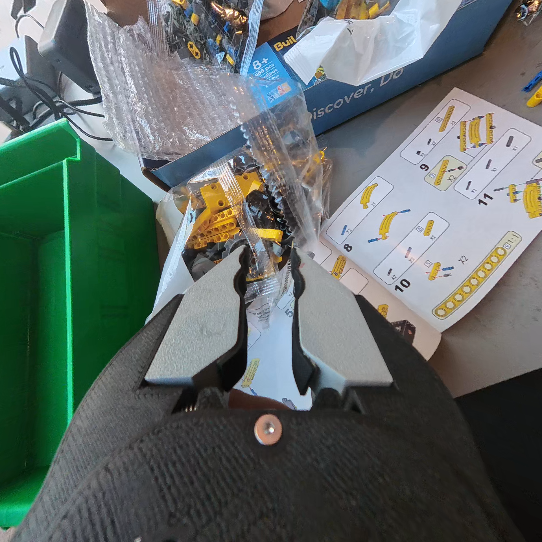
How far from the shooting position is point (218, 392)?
6.0cm

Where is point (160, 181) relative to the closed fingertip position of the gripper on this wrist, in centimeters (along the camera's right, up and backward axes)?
(-10.3, 6.9, -6.0)

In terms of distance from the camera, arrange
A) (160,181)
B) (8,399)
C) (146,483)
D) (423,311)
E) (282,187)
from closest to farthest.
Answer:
(146,483)
(282,187)
(423,311)
(160,181)
(8,399)

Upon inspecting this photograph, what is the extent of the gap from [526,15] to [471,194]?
171 millimetres

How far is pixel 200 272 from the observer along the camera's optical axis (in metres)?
0.185

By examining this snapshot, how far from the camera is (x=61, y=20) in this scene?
256 millimetres

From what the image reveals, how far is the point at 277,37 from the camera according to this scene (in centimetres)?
25.3

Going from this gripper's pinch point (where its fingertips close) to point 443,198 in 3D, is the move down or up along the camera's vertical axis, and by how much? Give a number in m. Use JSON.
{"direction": "up", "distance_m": 0.045}

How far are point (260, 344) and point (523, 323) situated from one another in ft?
0.668

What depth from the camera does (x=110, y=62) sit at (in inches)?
8.24

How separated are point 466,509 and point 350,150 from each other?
0.245 m

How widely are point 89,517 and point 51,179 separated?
0.277m

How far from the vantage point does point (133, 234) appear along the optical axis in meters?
0.219

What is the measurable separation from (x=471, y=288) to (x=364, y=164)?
0.448 ft

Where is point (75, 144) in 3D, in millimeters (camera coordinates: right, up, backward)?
(-159, 103, -185)

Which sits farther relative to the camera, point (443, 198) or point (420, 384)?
point (443, 198)

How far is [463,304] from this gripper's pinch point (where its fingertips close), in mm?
151

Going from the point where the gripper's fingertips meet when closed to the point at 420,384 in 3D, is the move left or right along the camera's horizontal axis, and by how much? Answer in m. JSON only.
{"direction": "right", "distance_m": 0.041}

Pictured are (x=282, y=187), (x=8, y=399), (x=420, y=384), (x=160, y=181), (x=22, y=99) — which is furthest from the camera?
(x=22, y=99)

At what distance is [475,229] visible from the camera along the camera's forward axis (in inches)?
7.12

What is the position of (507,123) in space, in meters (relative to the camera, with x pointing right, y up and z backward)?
(0.200, 0.125, -0.192)

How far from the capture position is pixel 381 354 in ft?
0.231

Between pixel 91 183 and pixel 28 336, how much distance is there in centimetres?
22.8

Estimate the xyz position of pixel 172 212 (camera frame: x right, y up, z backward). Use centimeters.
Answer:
(-9.0, 5.3, -20.6)

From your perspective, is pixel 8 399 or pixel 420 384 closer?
pixel 420 384

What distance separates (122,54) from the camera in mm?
219

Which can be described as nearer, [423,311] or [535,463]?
[423,311]
